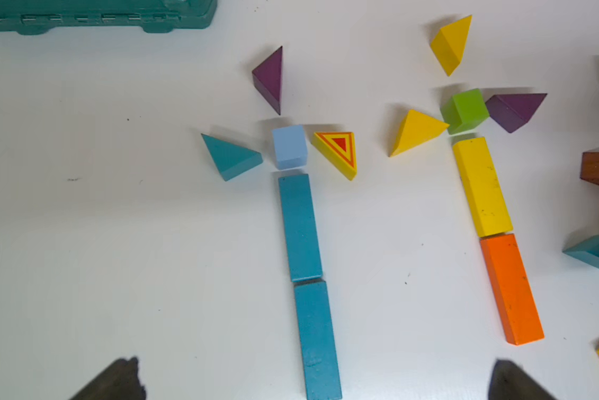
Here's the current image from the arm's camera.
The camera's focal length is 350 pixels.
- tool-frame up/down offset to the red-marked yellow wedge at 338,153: 42 millimeters down
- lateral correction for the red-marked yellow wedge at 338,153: Right
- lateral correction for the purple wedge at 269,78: Left
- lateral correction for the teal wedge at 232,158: Left
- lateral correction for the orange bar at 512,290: Right
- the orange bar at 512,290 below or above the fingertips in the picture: Above
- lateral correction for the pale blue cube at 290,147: Left
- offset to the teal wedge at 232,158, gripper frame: 74 millimeters left, 42 millimeters down, 229 millimeters forward
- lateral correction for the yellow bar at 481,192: Right
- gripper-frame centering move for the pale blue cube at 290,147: 22 millimeters left, 36 millimeters down
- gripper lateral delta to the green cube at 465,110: 147 millimeters right
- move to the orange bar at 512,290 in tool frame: 181 millimeters right, 144 millimeters down, 182 millimeters forward
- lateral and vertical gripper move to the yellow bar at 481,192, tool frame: 161 millimeters right, 80 millimeters down
